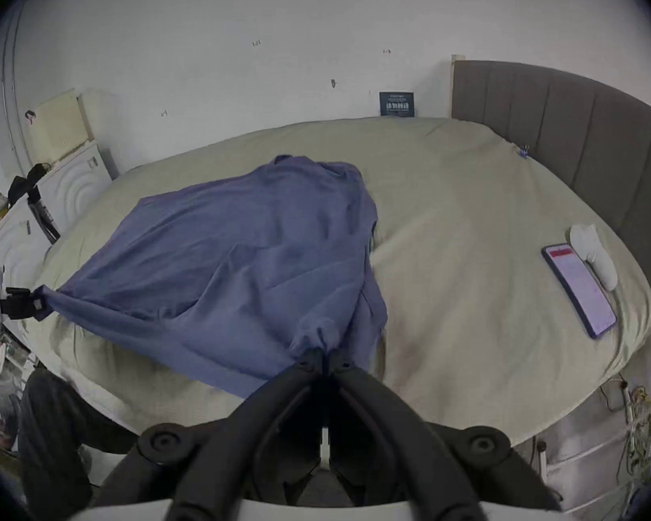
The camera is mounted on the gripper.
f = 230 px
Of pixel (395,114) and pixel (517,143), is the latter farther from the camera? Answer in JSON.
Answer:
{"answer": false}
Between pixel (313,114) and pixel (395,114), how far is it? In cm, please. Answer in JSON.
Answer:
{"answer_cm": 41.2}
pixel (238,106) further than 45 cm from cam
Answer in JSON.
Answer:
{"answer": true}
Let me know the depth of pixel (313,114). In cm, please. Answer in JSON.
Answer:
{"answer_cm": 96.4}
Which of pixel (214,373) and pixel (434,136) is at the greater distance from the camera? Answer in JSON.
Answer:
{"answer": "pixel (434,136)"}
Please report the distance between the lens and pixel (285,144). In cm, please. Answer in JSON.
Answer:
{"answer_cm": 66.4}
distance from pixel (517,143) to pixel (238,106)? In cm, please. Answer in JSON.
Answer:
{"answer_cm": 119.4}
